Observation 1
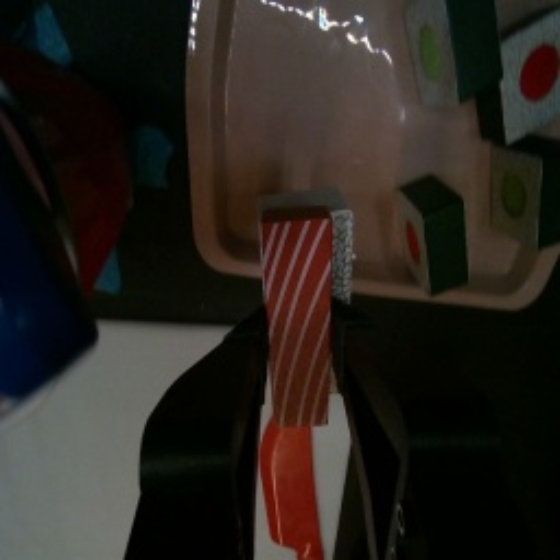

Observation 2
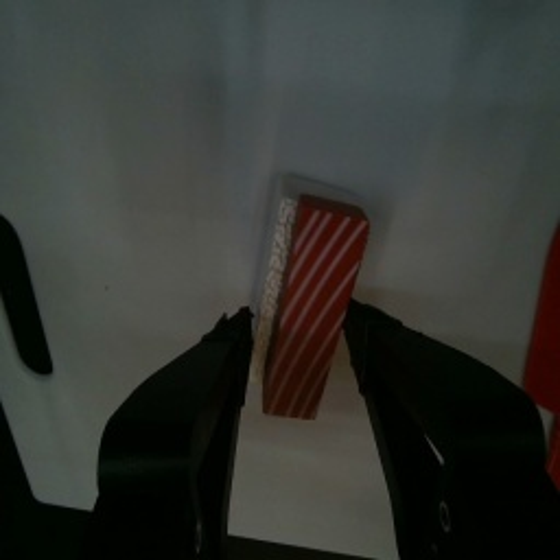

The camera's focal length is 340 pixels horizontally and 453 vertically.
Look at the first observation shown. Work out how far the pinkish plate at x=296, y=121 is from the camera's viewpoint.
7.0 in
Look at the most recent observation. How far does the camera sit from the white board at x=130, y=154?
6.1 in
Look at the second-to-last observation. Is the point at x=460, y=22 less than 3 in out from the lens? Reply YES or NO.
NO
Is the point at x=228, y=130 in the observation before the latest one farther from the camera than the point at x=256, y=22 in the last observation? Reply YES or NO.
YES
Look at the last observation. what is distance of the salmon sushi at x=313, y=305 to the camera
5.2 in
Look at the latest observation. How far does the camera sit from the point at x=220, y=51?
5.3 in
